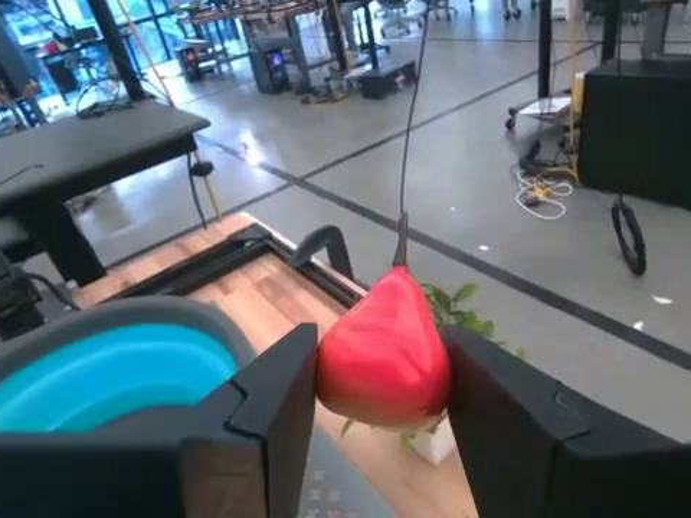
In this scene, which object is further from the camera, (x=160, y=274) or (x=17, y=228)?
(x=17, y=228)

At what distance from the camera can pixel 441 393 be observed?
0.092m

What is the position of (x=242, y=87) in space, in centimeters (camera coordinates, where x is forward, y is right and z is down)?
(555.0, -122.8, -205.0)

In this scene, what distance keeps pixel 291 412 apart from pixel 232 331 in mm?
196

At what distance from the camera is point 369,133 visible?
3639 mm

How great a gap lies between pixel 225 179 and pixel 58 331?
127.46 inches

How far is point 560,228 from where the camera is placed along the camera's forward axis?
2.135m

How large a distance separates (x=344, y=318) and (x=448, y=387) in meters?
0.026

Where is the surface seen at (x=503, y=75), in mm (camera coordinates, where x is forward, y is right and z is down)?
(4137, 1402, -1632)

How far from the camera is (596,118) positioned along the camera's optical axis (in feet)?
6.929

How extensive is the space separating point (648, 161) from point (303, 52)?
3.630 meters

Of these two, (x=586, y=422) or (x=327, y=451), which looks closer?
(x=586, y=422)

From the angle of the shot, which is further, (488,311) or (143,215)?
(143,215)

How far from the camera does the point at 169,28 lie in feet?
17.716

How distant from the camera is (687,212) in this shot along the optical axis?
80.29 inches

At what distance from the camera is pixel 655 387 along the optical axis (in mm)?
1384

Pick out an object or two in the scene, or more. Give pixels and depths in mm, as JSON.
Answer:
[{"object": "small orange-red fruit", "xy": [385, 353], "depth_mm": 92}]

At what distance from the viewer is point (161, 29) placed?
536.0 centimetres
